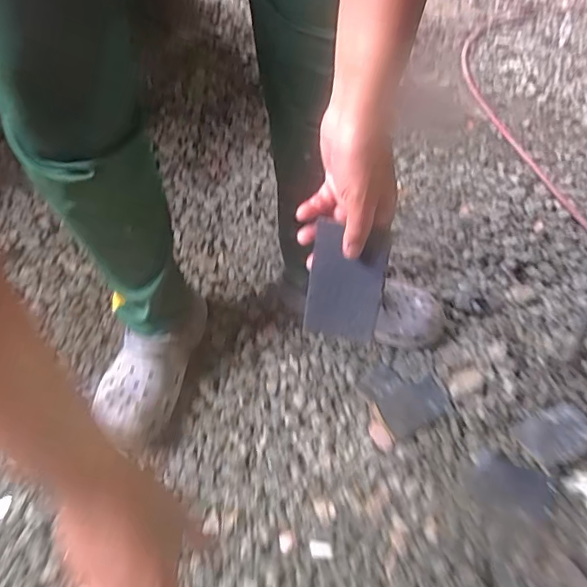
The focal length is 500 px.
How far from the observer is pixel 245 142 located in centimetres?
117.7

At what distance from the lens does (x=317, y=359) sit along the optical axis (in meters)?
0.840

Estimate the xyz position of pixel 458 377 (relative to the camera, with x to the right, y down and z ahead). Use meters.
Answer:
(0.268, 0.136, 0.809)

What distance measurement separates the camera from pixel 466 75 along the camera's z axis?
4.418ft

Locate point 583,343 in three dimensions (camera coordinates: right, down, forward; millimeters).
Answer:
(482, 83, 827)

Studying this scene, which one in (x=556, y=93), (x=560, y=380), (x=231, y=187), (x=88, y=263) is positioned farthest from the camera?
(x=556, y=93)

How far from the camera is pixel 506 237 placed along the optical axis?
0.984m

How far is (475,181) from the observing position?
1.087 m

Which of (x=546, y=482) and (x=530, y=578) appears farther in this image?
(x=546, y=482)

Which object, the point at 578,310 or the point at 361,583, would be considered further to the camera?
the point at 578,310

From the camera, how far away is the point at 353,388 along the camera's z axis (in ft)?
2.636

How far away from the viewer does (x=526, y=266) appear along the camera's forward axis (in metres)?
0.937

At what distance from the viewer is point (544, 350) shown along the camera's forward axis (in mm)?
833

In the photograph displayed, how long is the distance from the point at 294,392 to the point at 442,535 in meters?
0.290

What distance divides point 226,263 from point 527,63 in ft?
3.394

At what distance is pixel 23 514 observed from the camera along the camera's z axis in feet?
2.259

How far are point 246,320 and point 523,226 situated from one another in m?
0.582

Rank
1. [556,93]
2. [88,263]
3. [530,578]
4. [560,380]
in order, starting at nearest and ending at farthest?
[530,578]
[560,380]
[88,263]
[556,93]

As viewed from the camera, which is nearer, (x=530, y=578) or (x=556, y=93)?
(x=530, y=578)

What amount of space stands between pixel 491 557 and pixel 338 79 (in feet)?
2.033

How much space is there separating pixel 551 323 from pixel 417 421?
1.017 ft

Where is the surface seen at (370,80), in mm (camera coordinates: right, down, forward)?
(61, -169, 394)

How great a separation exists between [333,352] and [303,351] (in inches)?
1.96
